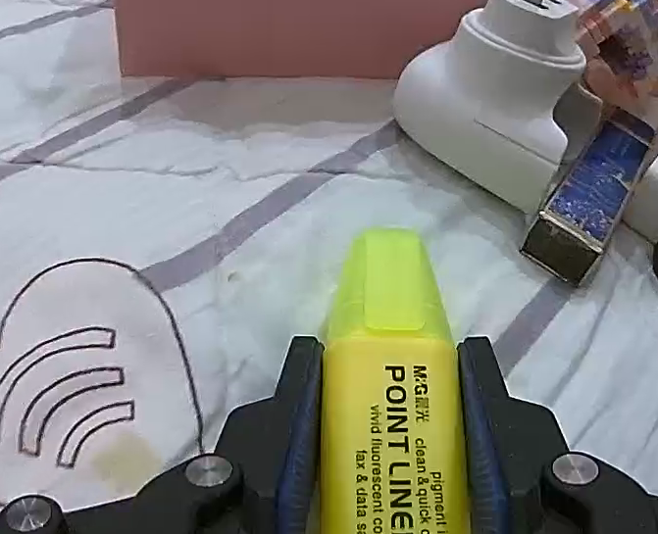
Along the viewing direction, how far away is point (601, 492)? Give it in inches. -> 2.7 in.
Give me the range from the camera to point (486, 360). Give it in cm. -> 10.7 cm.
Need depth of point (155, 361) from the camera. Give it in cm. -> 12.0 cm.
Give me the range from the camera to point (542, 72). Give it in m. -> 0.144 m.
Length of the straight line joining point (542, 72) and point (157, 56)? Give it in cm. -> 11.9 cm.
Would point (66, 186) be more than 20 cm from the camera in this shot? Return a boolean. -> False
